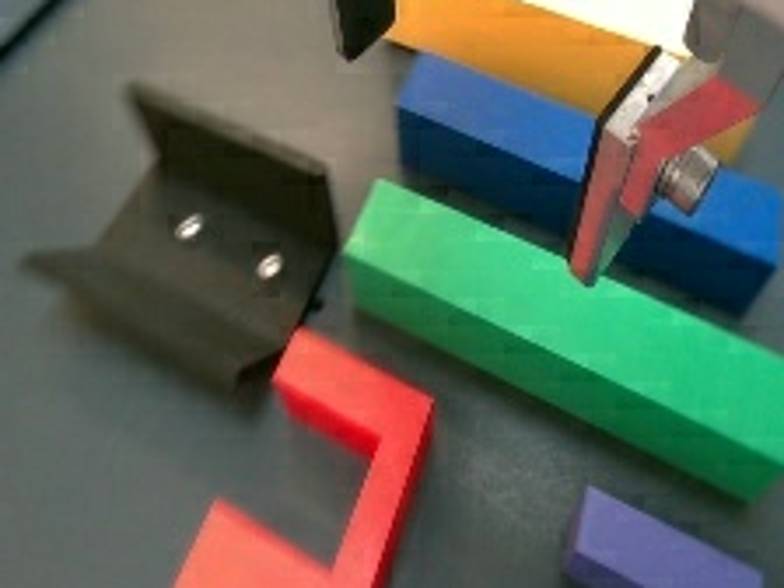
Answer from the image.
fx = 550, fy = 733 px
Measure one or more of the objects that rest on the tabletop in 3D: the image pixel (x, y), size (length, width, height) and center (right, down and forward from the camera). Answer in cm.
black metal bracket: [225, 246]; [11.7, 8.6, 4.7]; [-9.9, -2.4, 27.7] cm

